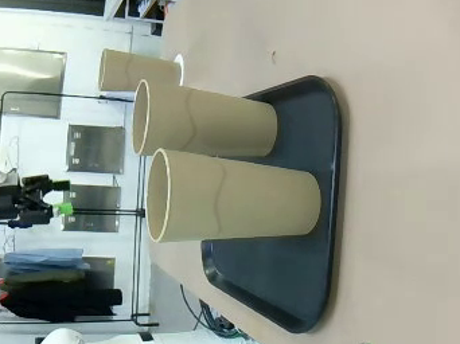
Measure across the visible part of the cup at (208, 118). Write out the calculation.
Physical size ≈ 16.6 cm
Edges: (134, 116), (276, 121)
Size in pixels = √((276 − 134)² + (121 − 116)²) = 142 px
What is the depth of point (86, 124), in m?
4.14
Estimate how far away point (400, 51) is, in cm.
36.7
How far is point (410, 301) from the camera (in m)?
0.35
